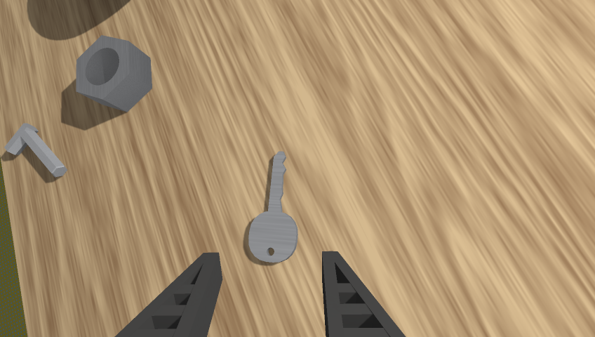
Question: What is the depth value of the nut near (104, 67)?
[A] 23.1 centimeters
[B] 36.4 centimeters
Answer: A

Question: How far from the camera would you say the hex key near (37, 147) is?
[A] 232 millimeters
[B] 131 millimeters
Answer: A

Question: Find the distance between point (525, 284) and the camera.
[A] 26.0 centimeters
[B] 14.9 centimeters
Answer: B

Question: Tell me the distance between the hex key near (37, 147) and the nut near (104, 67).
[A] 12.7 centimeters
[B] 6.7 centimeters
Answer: B

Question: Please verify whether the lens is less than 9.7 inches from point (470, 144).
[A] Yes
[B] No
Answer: A

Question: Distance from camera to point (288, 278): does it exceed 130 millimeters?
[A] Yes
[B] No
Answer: A

